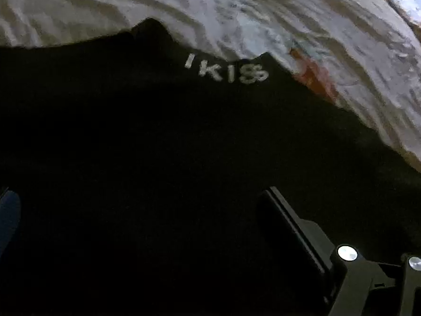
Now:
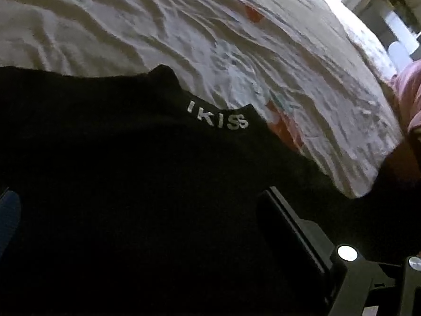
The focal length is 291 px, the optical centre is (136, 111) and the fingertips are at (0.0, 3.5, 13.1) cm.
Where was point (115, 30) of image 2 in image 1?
out of view
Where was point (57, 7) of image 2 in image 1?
out of view
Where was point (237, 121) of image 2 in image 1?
[253, 73]
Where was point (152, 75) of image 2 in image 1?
[137, 30]
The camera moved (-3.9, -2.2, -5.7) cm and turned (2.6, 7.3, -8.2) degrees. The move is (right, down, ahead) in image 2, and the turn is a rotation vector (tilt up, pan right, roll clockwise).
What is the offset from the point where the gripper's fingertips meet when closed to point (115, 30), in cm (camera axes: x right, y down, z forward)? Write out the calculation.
Match in image 1: out of view, so can't triangulate
Depth ~ 34.2 cm
Right of the camera ~ -2.5 cm
Down from the camera ~ -9.8 cm
Offset = (right, down, depth) - fingertips = (-2.5, -9.8, 34.2) - (0.0, 3.5, 13.1) = (-2.5, -13.3, 21.1) cm
If I closed now, would that point be between the fingertips? no
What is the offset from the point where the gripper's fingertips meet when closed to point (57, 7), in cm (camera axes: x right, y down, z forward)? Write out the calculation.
Match in image 1: out of view, so can't triangulate
Depth ~ 32.3 cm
Right of the camera ~ -9.4 cm
Down from the camera ~ -12.5 cm
Offset = (right, down, depth) - fingertips = (-9.4, -12.5, 32.3) - (0.0, 3.5, 13.1) = (-9.4, -16.0, 19.2) cm
If I closed now, would that point be between the fingertips? no
